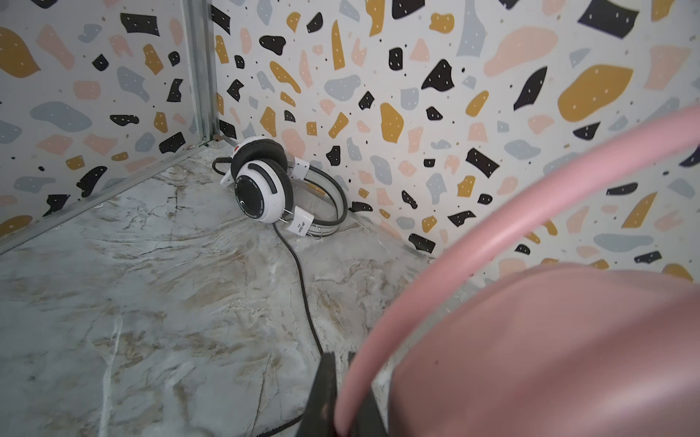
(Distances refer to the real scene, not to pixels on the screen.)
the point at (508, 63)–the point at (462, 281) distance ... 394 millimeters
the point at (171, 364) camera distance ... 275 millimeters
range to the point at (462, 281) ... 45 millimeters
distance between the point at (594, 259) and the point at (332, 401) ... 545 millimeters
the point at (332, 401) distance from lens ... 70 millimeters
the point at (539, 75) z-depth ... 314 millimeters
